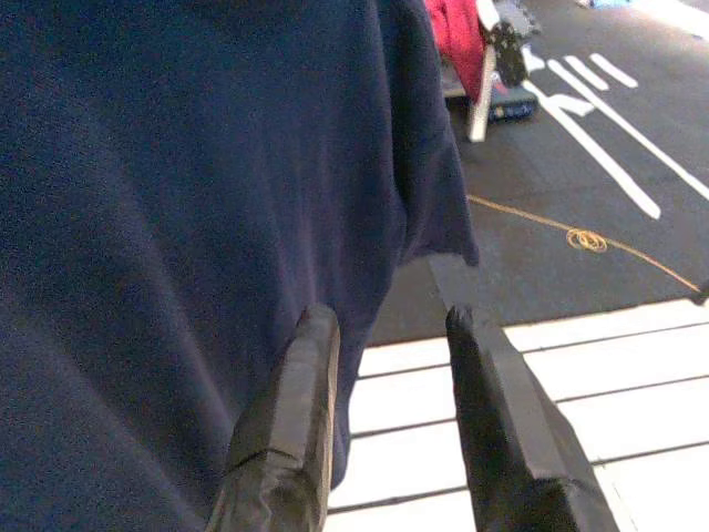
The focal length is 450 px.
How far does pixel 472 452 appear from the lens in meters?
0.076

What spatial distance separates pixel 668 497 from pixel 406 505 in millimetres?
468

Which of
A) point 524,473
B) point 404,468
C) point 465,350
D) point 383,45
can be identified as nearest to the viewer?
point 524,473

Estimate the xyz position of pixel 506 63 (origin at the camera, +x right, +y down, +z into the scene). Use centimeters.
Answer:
(35.6, -49.1, 106.7)

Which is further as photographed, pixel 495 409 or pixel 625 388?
pixel 625 388

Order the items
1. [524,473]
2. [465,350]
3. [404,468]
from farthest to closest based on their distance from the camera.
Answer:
[404,468] → [465,350] → [524,473]

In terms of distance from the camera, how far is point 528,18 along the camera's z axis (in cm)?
116.8

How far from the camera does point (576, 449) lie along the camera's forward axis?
0.213 feet

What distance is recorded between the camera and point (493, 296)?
1005 mm

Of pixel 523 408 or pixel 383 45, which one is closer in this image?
pixel 523 408

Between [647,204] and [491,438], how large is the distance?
4.483ft

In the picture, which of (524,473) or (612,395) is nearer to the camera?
(524,473)

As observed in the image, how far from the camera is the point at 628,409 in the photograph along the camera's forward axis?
887 millimetres

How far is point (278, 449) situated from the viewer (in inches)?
2.46

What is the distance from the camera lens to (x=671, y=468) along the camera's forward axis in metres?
0.828

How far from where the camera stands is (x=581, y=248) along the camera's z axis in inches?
42.80

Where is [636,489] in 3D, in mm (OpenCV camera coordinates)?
(502, 400, 806)

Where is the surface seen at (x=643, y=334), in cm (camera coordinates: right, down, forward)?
(61.8, 14.4, 96.6)

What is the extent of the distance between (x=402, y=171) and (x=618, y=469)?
2.550 feet

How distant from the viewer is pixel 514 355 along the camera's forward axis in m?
0.079

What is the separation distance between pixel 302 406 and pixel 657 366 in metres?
1.086

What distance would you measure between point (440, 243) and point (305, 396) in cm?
39.1

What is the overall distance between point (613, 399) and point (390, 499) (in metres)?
0.487
